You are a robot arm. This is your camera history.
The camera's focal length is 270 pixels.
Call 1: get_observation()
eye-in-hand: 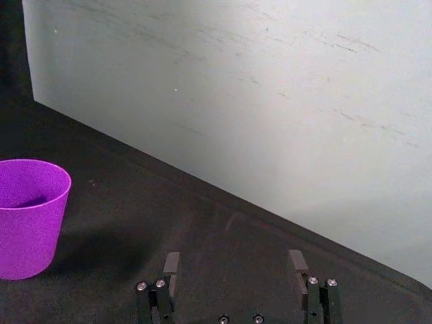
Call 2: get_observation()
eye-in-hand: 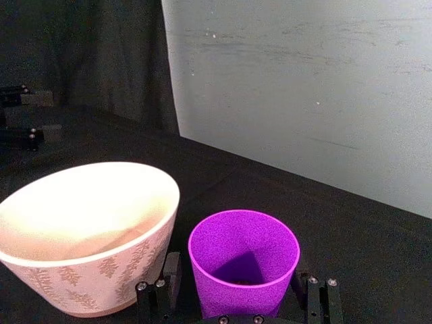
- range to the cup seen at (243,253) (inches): 6
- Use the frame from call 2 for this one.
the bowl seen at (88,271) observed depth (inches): 6
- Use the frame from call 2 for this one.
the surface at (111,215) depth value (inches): 11
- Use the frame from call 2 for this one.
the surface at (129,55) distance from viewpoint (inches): 32
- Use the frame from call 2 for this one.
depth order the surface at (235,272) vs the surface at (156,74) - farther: surface at (156,74)
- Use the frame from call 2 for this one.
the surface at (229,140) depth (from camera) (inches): 34
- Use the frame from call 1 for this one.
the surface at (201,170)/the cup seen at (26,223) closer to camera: cup seen at (26,223)
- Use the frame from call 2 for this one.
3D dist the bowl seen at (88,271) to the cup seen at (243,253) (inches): 4
